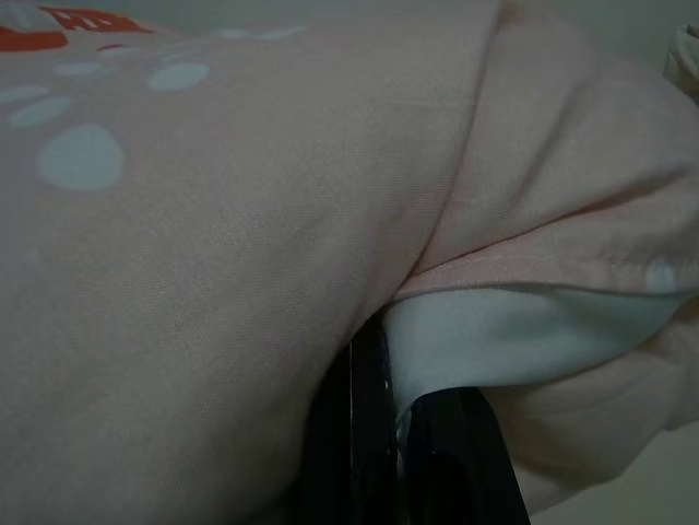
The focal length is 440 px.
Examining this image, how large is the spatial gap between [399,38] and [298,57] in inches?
0.78

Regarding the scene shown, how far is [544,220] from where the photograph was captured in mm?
87

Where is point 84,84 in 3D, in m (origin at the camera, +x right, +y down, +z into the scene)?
(-0.053, -0.034, 0.087)

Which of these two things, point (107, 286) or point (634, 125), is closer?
point (107, 286)

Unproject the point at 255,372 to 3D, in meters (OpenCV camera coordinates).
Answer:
(-0.013, 0.016, 0.062)

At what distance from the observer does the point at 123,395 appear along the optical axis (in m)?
0.06

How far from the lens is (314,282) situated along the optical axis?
66 millimetres

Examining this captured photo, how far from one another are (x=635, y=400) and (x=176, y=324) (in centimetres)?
10.6

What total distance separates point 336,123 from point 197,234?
0.03m

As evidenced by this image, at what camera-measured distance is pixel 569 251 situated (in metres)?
0.08

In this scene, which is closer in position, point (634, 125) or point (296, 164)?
point (296, 164)

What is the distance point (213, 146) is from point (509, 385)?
0.07m

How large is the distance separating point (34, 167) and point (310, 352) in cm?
5.3

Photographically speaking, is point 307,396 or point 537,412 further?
point 537,412

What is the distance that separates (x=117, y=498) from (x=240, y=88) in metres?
0.07

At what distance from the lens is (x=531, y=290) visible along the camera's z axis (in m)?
0.08

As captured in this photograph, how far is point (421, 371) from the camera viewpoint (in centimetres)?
7.5

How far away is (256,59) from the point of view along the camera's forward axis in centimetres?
8.3

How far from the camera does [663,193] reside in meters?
0.10

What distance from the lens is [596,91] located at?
0.314 ft

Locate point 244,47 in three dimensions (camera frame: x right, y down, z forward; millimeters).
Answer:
(-21, -41, 87)
